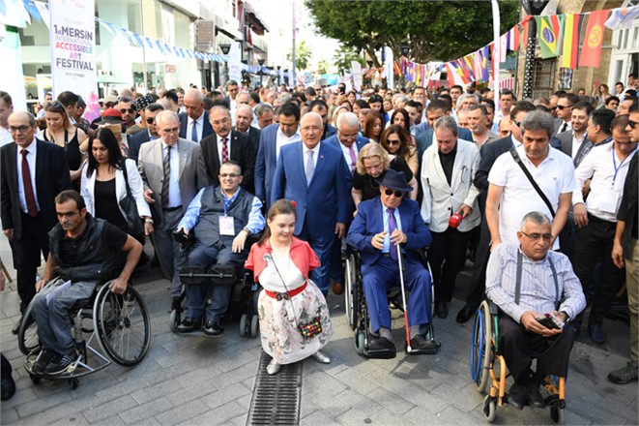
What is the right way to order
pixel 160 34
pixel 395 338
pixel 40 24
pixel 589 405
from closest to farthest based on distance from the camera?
pixel 589 405, pixel 395 338, pixel 40 24, pixel 160 34

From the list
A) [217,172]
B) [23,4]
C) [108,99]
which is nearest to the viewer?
[217,172]

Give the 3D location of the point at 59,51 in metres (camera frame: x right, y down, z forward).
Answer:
(-3.12, -1.93, 6.10)

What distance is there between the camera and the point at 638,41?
15.7m

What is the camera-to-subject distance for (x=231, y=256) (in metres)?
4.54

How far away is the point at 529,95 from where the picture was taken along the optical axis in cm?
862

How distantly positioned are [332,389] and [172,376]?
1261mm

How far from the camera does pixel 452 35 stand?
29.8 m

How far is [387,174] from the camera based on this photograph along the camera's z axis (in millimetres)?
4445

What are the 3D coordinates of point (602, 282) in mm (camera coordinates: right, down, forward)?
(2534, 618, 4547)

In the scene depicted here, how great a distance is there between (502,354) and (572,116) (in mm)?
3245

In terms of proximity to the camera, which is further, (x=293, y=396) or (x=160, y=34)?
(x=160, y=34)

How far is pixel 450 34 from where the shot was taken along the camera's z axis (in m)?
29.6

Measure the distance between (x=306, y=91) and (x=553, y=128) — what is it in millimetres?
10018

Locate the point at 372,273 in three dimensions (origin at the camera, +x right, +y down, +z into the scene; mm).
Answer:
(439, 499, 4195)

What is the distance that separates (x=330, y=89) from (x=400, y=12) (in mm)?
9698

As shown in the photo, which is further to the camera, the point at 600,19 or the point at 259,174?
the point at 600,19

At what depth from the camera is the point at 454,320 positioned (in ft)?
16.2

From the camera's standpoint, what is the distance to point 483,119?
226 inches

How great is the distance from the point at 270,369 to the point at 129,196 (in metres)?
2.23

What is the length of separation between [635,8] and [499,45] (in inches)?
77.1

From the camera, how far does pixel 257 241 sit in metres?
4.65

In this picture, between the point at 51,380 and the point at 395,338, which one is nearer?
the point at 51,380
